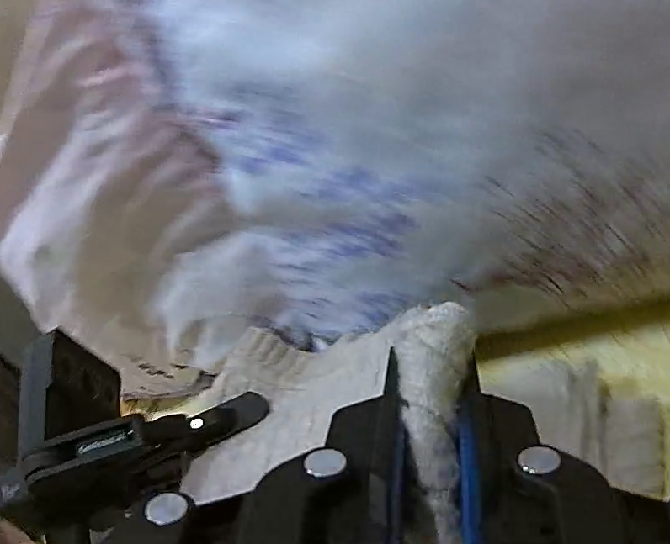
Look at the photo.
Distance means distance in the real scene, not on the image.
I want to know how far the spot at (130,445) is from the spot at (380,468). 20.2 cm
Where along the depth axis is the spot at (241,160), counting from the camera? 25.6 cm
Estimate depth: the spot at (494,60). 14.7 cm
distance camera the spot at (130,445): 24.0 cm
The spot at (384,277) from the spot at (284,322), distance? 14.3 cm
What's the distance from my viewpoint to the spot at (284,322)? 36.8 cm
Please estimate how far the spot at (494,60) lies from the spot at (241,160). 14.7 cm
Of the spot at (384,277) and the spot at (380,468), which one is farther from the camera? the spot at (384,277)
